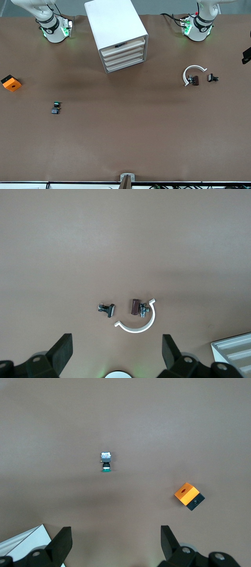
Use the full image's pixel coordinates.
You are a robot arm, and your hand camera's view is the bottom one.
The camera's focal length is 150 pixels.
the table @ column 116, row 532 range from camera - 666 mm
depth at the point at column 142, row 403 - 580 mm
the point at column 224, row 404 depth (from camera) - 573 mm
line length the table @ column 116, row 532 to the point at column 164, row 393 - 603 mm
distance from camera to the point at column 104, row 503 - 647 mm
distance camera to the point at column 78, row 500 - 647 mm
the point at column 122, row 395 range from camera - 577 mm
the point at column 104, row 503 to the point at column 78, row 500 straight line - 110 mm
